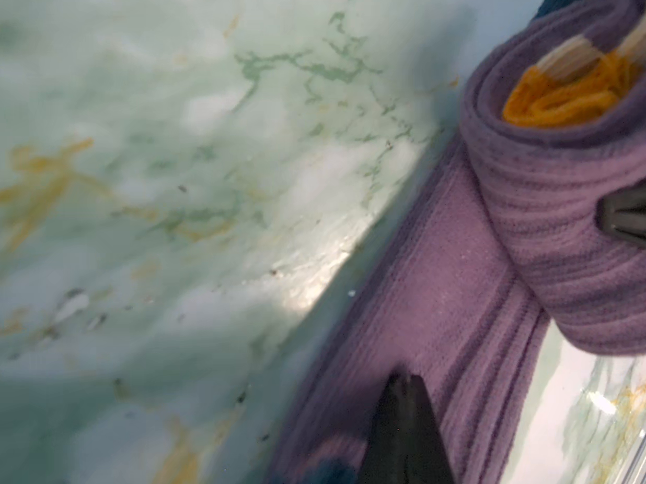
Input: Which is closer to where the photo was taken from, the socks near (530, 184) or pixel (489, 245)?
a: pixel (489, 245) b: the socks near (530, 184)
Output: b
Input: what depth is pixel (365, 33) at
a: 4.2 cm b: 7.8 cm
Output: b
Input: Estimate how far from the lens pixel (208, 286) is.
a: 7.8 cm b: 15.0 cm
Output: a
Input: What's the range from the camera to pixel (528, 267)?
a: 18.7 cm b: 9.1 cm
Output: b
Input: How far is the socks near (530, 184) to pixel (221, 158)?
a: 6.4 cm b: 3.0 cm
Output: a
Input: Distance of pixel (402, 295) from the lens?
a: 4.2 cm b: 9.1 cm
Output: b
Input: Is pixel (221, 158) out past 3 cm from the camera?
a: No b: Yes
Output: b
